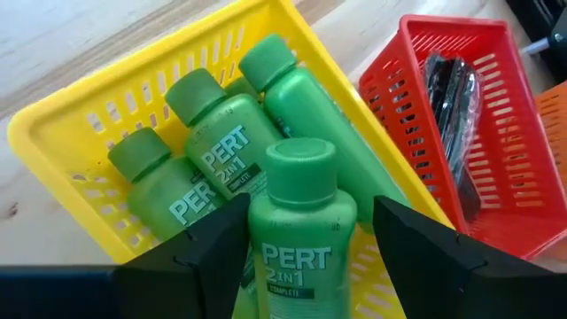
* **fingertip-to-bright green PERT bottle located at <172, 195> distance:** 5cm
